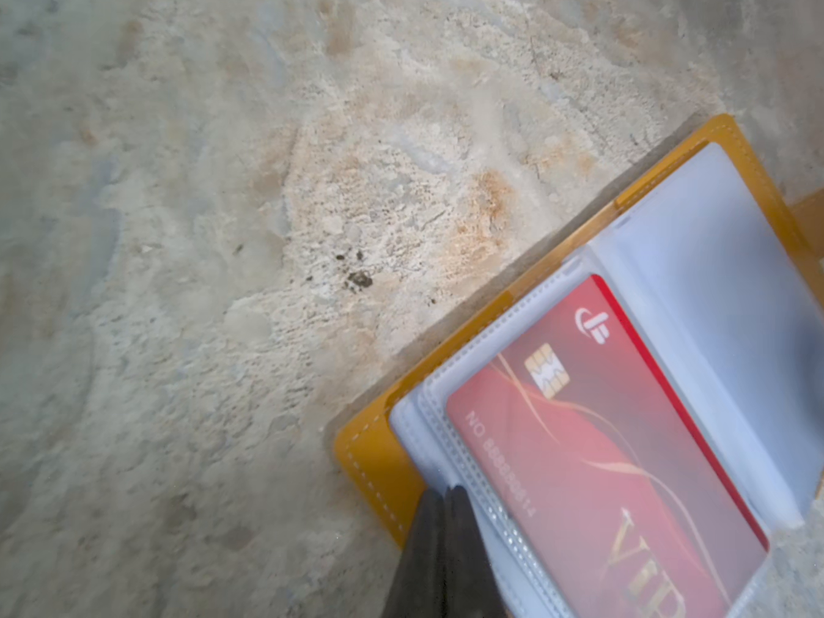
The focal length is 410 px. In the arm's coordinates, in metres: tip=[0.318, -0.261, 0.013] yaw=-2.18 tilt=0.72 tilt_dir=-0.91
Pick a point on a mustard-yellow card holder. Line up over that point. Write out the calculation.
Mustard-yellow card holder: pixel (371, 456)
Going straight down, the gripper lands at: (429, 501)
Gap right in the picture ≈ -0.015 m
Gap up in the picture ≈ 0.011 m
Picture right, in the arm's axes = (cos(yaw), sin(yaw)) = (cos(-2.18), sin(-2.18)) = (-0.572, -0.820)
Picture up, in the arm's axes = (-sin(yaw), cos(yaw)) = (0.820, -0.572)
Move = gap right * picture right + gap up * picture up = -0.015 * (-0.572, -0.820) + 0.011 * (0.820, -0.572) = (0.018, 0.006) m
New position = tip + move = (0.318, -0.261) + (0.018, 0.006) = (0.336, -0.255) m
Length of the move = sqrt(0.018^2 + 0.006^2) = 0.019 m
Lined up before moving (within 0.02 m)? 0.019 < 0.02, so yes
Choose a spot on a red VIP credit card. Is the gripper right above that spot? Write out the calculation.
Red VIP credit card: pixel (587, 456)
Going straight down, the gripper lands at: (429, 501)
Gap right in the picture ≈ 0.037 m
Gap up in the picture ≈ 0.010 m
Picture right, in the arm's axes = (cos(yaw), sin(yaw)) = (cos(-2.18), sin(-2.18)) = (-0.572, -0.820)
Picture up, in the arm's axes = (-sin(yaw), cos(yaw)) = (0.820, -0.572)
Move = gap right * picture right + gap up * picture up = 0.037 * (-0.572, -0.820) + 0.010 * (0.820, -0.572) = (-0.013, -0.036) m
New position = tip + move = (0.318, -0.261) + (-0.013, -0.036) = (0.305, -0.297) m
Length of the move = sqrt((-0.013)^2 + (-0.036)^2) = 0.038 m
Lined up (within 0.02 m)? 0.038 >= 0.02, so no
